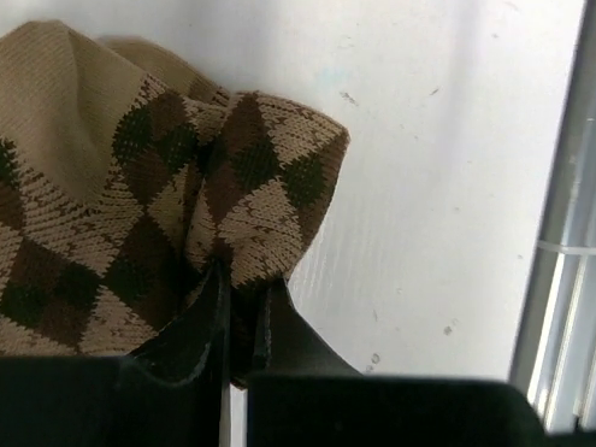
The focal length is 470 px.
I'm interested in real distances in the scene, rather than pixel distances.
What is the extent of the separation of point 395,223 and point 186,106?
9.8 cm

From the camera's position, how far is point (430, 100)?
0.627 ft

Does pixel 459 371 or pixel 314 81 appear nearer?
pixel 314 81

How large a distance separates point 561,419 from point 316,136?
23.1 cm

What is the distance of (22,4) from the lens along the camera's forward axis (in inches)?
4.97

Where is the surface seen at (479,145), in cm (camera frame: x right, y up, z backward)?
(7.8, 3.4, -20.5)

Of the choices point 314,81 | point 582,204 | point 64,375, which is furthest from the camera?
point 582,204

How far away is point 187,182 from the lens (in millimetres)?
137

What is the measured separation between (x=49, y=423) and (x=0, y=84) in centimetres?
10.3

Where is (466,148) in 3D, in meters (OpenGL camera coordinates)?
(0.071, 0.032, -0.203)

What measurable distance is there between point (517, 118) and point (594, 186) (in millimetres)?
63

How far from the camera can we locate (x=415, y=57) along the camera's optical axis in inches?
7.28

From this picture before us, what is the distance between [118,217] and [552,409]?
0.803 feet

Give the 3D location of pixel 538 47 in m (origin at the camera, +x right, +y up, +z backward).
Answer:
(0.106, 0.077, -0.212)

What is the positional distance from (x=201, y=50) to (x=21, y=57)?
57 mm

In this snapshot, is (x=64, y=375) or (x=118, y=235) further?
(x=118, y=235)

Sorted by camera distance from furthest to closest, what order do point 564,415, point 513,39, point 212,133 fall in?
point 564,415, point 513,39, point 212,133

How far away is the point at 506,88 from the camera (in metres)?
0.207

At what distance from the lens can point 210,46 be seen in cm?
15.0

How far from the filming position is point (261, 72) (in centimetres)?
15.9

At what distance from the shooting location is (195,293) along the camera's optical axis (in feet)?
0.442

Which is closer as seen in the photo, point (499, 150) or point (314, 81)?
point (314, 81)

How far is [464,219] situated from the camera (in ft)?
0.684
